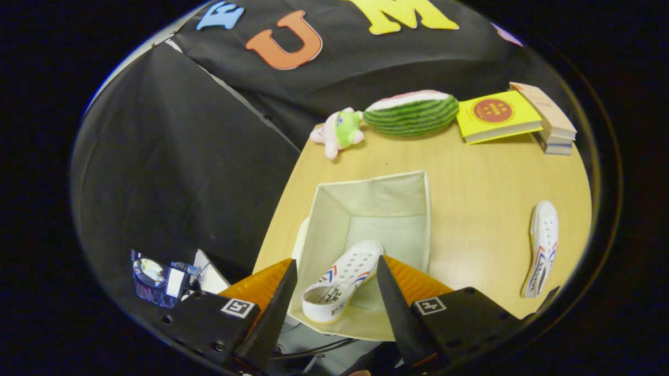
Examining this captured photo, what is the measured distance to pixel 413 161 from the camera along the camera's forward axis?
47.9cm

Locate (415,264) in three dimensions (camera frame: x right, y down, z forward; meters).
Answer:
(0.158, 0.170, 0.299)

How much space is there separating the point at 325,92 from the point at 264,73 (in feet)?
1.15

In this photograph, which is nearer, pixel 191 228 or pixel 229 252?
pixel 191 228

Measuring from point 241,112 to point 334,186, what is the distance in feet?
2.89

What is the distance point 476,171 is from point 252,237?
1189 mm

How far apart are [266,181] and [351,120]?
0.71 metres

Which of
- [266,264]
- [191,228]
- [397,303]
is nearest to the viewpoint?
[397,303]

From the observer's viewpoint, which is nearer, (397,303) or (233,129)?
(397,303)

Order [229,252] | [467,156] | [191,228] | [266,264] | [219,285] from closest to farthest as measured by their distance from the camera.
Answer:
1. [467,156]
2. [266,264]
3. [219,285]
4. [191,228]
5. [229,252]

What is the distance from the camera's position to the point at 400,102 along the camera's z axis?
427 millimetres

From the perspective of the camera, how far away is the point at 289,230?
0.53 m

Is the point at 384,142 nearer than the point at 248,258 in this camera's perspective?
Yes

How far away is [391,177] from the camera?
267 millimetres

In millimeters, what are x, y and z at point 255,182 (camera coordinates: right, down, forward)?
(-466, -43, 1005)

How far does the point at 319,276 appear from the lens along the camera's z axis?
308 mm

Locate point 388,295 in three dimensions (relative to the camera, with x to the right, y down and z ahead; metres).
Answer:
(0.036, 0.083, 0.098)

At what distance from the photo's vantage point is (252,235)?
3.391ft

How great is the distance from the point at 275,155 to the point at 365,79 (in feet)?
2.35

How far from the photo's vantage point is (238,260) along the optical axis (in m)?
0.96

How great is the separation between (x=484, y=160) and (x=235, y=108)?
1125mm

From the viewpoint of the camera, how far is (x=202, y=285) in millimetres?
609

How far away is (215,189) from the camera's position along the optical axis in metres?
0.83
